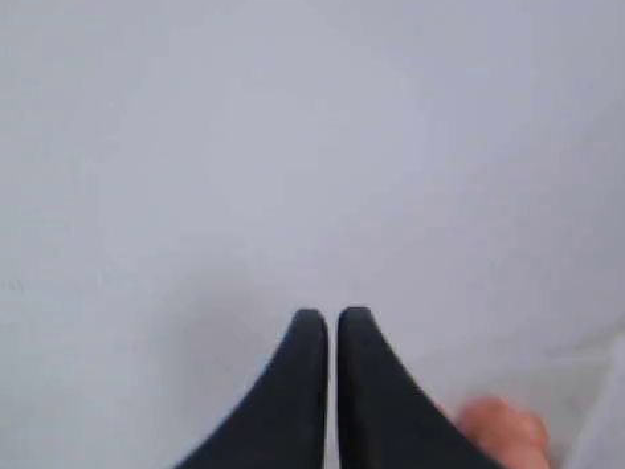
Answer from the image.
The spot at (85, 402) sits 64.9 cm from the camera.
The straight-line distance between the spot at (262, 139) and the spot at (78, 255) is 20.3 cm.
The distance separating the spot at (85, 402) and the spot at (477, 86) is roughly 48.6 cm.
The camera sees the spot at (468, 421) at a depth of 54.8 cm.
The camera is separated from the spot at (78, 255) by 62.8 cm.
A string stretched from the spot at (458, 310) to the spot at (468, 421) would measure 14.7 cm.
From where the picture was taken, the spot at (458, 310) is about 67.2 cm away.
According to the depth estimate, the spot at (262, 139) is 62.3 cm from the camera.
